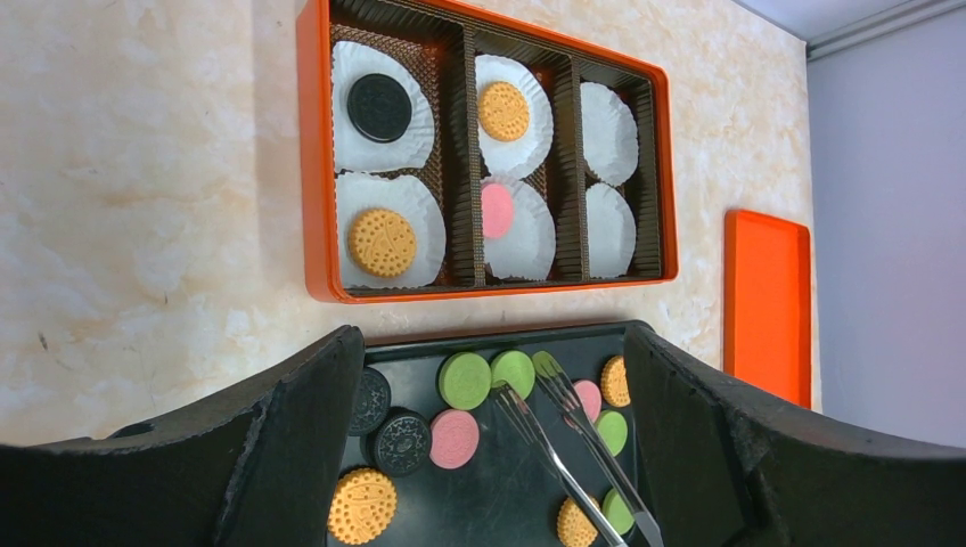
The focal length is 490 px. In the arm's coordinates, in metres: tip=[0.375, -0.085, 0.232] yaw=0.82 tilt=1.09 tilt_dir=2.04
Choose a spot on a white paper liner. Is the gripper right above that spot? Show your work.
White paper liner: at (367, 156)
Where the gripper would land: (309, 331)
Offset right in the picture ≈ 0.030 m
Offset up in the picture ≈ 0.122 m
Picture right, in the arm's axes = (cos(yaw), sin(yaw)) = (cos(0.82), sin(0.82)) = (0.682, 0.731)
Picture up, in the arm's axes = (-sin(yaw), cos(yaw)) = (-0.731, 0.682)
Move = offset right × picture right + offset up × picture up = 0.030 × (0.682, 0.731) + 0.122 × (-0.731, 0.682) = (-0.069, 0.105) m
New position = tip + move = (0.375, -0.085) + (-0.069, 0.105) = (0.306, 0.020) m
Distance to move = √((-0.069)² + 0.105²) = 0.126 m
Lined up (within 0.02 m)? 0.126 ≥ 0.02, so no
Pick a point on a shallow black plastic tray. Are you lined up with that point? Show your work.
Shallow black plastic tray: at (484, 504)
Where the gripper would land: (309, 331)
Offset right in the picture ≈ 0.145 m
Offset up in the picture ≈ -0.138 m
Picture right, in the arm's axes = (cos(yaw), sin(yaw)) = (cos(0.82), sin(0.82)) = (0.682, 0.731)
Picture up, in the arm's axes = (-sin(yaw), cos(yaw)) = (-0.731, 0.682)
Move = offset right × picture right + offset up × picture up = 0.145 × (0.682, 0.731) + (-0.138) × (-0.731, 0.682) = (0.200, 0.012) m
New position = tip + move = (0.375, -0.085) + (0.200, 0.012) = (0.575, -0.073) m
Distance to move = √(0.200² + 0.012²) = 0.200 m
Lined up (within 0.02 m)? 0.200 ≥ 0.02, so no
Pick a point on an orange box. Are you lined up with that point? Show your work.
Orange box: at (464, 282)
Where the gripper would land: (309, 331)
Offset right in the picture ≈ 0.098 m
Offset up in the picture ≈ 0.037 m
Picture right, in the arm's axes = (cos(yaw), sin(yaw)) = (cos(0.82), sin(0.82)) = (0.682, 0.731)
Picture up, in the arm's axes = (-sin(yaw), cos(yaw)) = (-0.731, 0.682)
Move = offset right × picture right + offset up × picture up = 0.098 × (0.682, 0.731) + 0.037 × (-0.731, 0.682) = (0.040, 0.097) m
New position = tip + move = (0.375, -0.085) + (0.040, 0.097) = (0.415, 0.012) m
Distance to move = √(0.040² + 0.097²) = 0.105 m
Lined up (within 0.02 m)? 0.105 ≥ 0.02, so no
